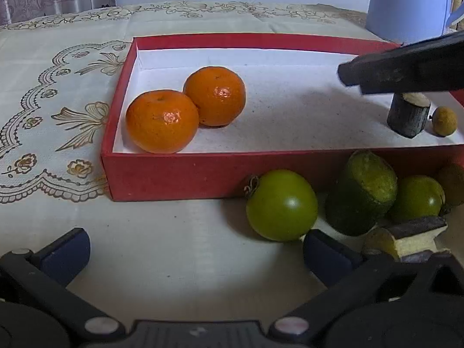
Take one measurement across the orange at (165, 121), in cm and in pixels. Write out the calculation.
Real span ≈ 4.5 cm
Edges: (125, 121), (198, 121)
Span in pixels = 198 - 125 = 73 px
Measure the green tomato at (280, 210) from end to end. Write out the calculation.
Real span ≈ 3.3 cm
Edges: (266, 238), (300, 175)
Span in pixels = √((300 - 266)² + (238 - 175)²) = 72 px
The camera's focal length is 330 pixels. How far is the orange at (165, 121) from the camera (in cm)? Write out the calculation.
Depth = focal length × real span / span in pixels = 330 × 4.5 / 73 = 20.3 cm
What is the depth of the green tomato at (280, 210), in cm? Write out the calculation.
Depth = focal length × real span / span in pixels = 330 × 3.3 / 72 = 15.1 cm
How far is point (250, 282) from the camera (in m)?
0.137
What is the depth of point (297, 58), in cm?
31.8
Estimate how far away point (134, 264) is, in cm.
14.5
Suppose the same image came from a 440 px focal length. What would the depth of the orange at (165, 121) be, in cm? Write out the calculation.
Depth = focal length × real span / span in pixels = 440 × 4.5 / 73 = 27.1 cm
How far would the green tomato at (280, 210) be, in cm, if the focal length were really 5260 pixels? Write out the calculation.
Depth = focal length × real span / span in pixels = 5260 × 3.3 / 72 = 241.1 cm
